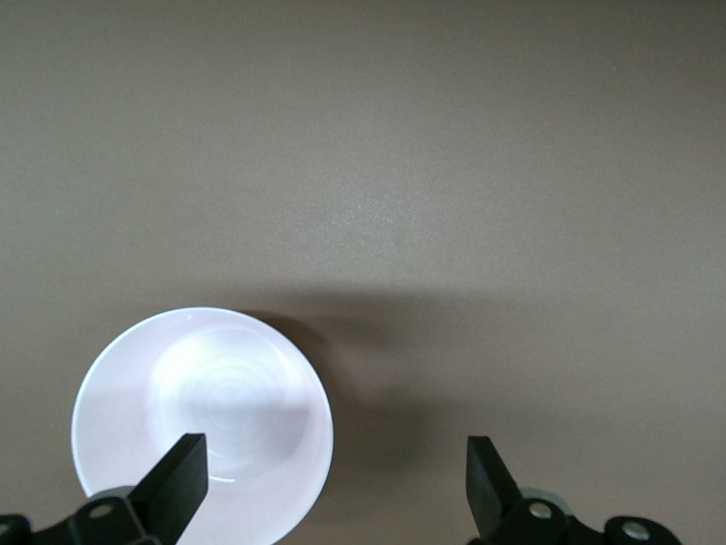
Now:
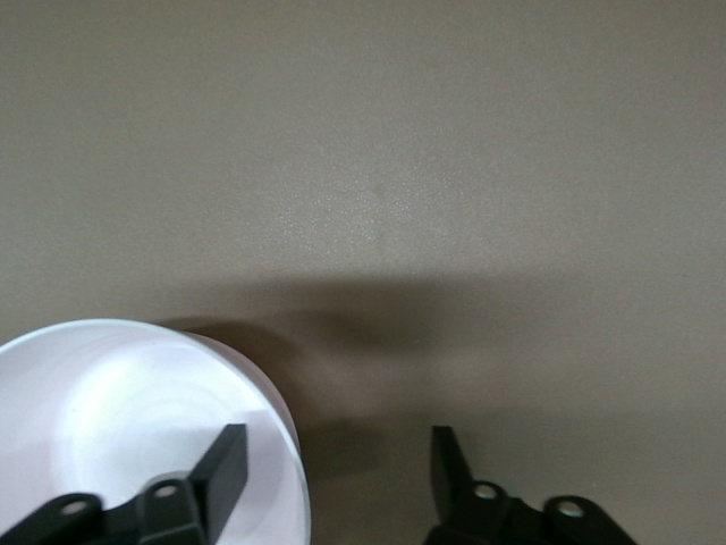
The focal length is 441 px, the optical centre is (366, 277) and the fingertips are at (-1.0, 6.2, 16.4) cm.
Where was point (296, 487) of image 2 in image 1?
[318, 438]
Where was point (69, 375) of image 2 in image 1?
[166, 341]
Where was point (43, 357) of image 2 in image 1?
[156, 329]
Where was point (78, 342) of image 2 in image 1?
[182, 320]
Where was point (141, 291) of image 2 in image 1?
[224, 289]
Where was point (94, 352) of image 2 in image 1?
[188, 327]
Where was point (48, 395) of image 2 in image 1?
[149, 354]
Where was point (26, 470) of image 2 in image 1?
[125, 406]
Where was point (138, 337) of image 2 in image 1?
[223, 320]
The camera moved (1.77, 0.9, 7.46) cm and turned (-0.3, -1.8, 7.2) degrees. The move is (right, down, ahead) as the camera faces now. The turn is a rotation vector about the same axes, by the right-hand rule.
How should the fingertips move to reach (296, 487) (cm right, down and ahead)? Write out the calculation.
In image 1: (318, 438)
Lens distortion: small
With the camera's turn undone = (318, 438) rotated by (0.3, 1.8, -7.2) degrees = (352, 439)
Disparity in x = 352 - 296 = 56 px
Pixels from centre = 352 - 366 = -14 px
Depth = (focal length · move right - pixels from centre · move ahead) / disparity = (441 · 1.77 - (-14) · 7.46) / 56 = (780.57 - (-104.44)) / 56 = 885.01 / 56 = 15.8 cm
Right of the camera = (x - centre x) · depth / focal length = (296 - 366) · 15.8 / 441 = -2.5 cm
Down from the camera = (y - centre y) · depth / focal length = (487 - 277) · 15.8 / 441 = 7.5 cm
From the fingertips = (right, down, depth) - fingertips = (-2.5, 7.5, 15.8) - (-1.0, 6.2, 16.4) = (-1.5, 1.3, -0.6) cm
Would closing now pinch that exact spot? maybe
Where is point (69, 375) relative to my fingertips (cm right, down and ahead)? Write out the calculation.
In image 1: (166, 341)
Lens distortion: small
With the camera's turn undone = (166, 341) rotated by (0.3, 1.8, -7.2) degrees = (192, 361)
Disparity in x = 192 - 69 = 123 px
Pixels from centre = 192 - 366 = -174 px
Depth = (focal length · move right - pixels from centre · move ahead) / disparity = (441 · 1.77 - (-174) · 7.46) / 123 = (780.57 - (-1298.04)) / 123 = 2078.61 / 123 = 16.9 cm
Right of the camera = (x - centre x) · depth / focal length = (69 - 366) · 16.9 / 441 = -11.4 cm
Down from the camera = (y - centre y) · depth / focal length = (375 - 277) · 16.9 / 441 = 3.8 cm
From the fingertips = (right, down, depth) - fingertips = (-11.4, 3.8, 16.9) - (-1.0, 6.2, 16.4) = (-10.4, -2.4, 0.5) cm
Would closing now pinch that exact spot? no
